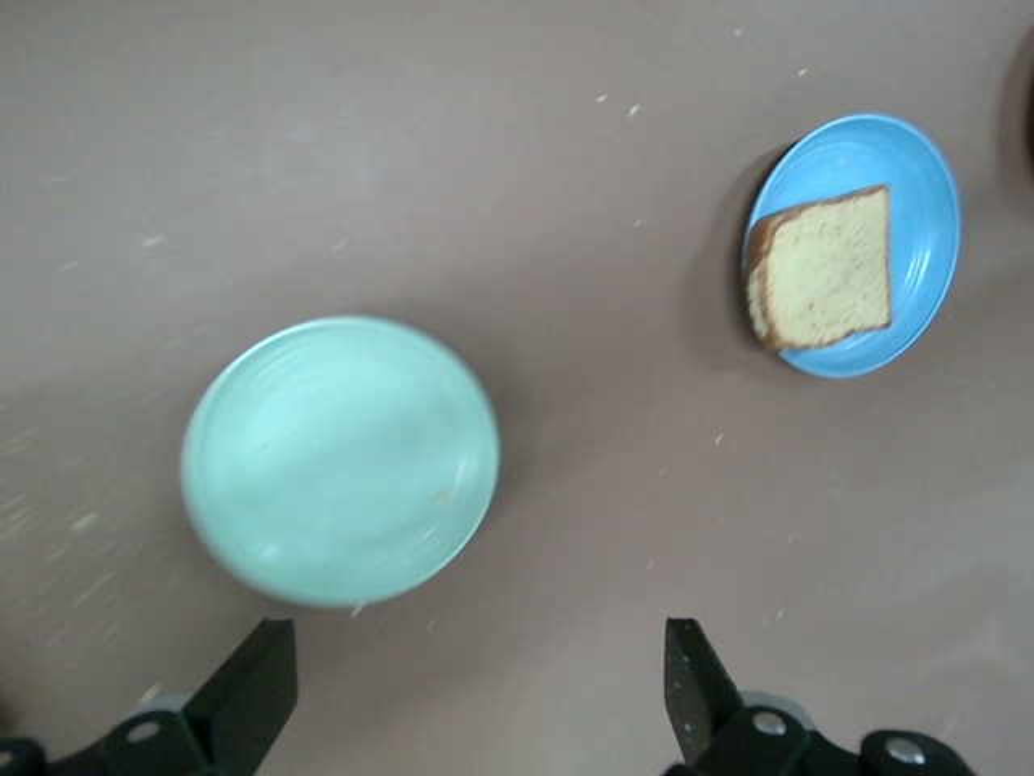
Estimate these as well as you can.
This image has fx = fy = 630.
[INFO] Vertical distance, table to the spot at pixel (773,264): 1.7 in
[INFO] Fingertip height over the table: 11.4 in
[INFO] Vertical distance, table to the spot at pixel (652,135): 0.0 in
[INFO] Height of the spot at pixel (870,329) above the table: 1.1 in
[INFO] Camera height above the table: 17.1 in
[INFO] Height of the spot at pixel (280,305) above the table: 0.0 in
